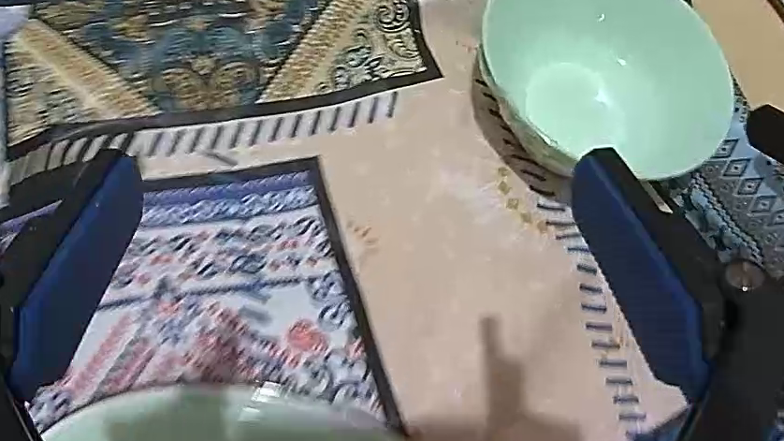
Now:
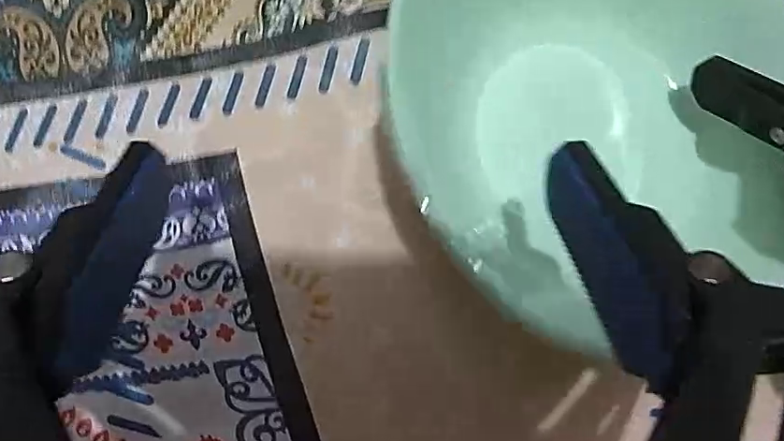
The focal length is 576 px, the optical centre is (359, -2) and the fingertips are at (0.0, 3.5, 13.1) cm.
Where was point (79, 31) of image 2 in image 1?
[219, 83]
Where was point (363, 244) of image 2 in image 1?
[397, 208]
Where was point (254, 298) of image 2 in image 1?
[331, 239]
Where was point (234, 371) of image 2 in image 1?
[318, 282]
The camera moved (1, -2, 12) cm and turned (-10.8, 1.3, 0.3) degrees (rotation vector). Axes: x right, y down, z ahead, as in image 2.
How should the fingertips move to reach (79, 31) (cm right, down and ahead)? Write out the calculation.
In image 1: (219, 83)
Lens distortion: too large to triangulate
Depth by eye: about 16.5 cm
Right of the camera: about -8.8 cm
Down from the camera: about 1.0 cm
From the fingertips = (right, down, depth) - fingertips = (-8.8, 1.0, 16.5) - (0.0, 3.5, 13.1) = (-8.8, -2.5, 3.4) cm
Is that point where the fingertips would close? no
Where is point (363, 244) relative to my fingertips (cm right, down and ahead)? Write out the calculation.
In image 1: (397, 208)
Lens distortion: significant, but it mostly cancels in the depth
With the camera's turn undone = (397, 208) rotated by (10.8, -1.3, -0.3) degrees = (383, 91)
Shift in y = 91 - 244 = -153 px
Pixels from centre = 91 - (-2) = 93 px
Depth = (focal length * move down - pixels from centre * move ahead) / shift = (576 * (-2) - 93 * 12) / (-153) = (-1152 - 1116) / (-153) = -2268 / (-153) = 14.8 cm
Right of the camera: about 0.1 cm
Down from the camera: about 6.7 cm
From the fingertips = (right, down, depth) - fingertips = (0.1, 6.7, 14.8) - (0.0, 3.5, 13.1) = (0.1, 3.2, 1.7) cm
Is that point where the fingertips would close? no
